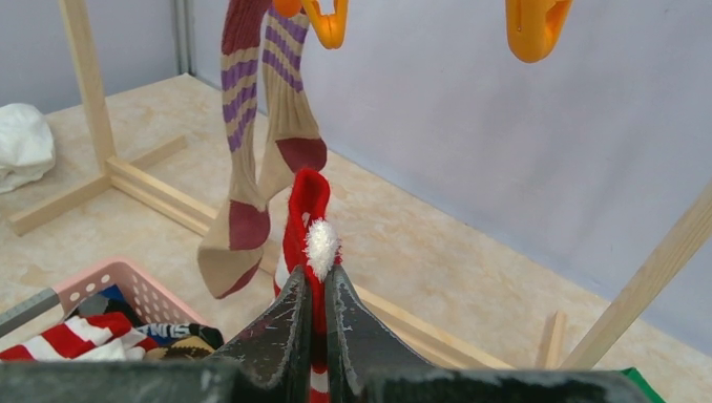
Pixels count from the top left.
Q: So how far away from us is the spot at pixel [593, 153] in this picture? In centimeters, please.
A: 56.6 cm or so.
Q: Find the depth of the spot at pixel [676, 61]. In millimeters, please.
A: Somewhere near 485 mm.
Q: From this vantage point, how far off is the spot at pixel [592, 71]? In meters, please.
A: It's 0.532 m away.
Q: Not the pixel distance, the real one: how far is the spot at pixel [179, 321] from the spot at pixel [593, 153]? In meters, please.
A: I get 0.506 m.
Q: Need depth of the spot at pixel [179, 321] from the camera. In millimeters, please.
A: 391 mm, roughly.
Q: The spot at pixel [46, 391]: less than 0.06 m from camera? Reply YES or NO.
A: YES.
